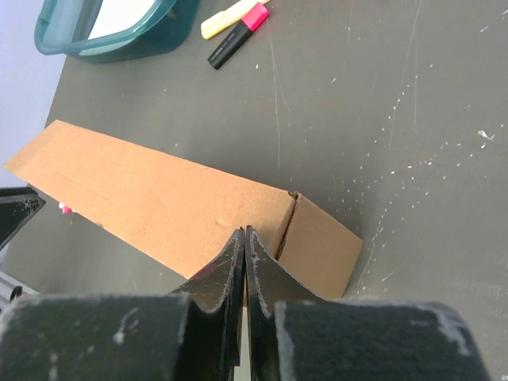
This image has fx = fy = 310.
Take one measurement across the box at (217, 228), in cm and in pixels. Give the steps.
Physical span ≈ 33.2 cm
Edges: (6, 164), (352, 269)
Span in pixels = √((352 − 6)² + (269 − 164)²) = 362 px
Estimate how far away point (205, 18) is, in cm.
48.7
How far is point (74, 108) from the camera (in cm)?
62.6
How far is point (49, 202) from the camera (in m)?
0.60
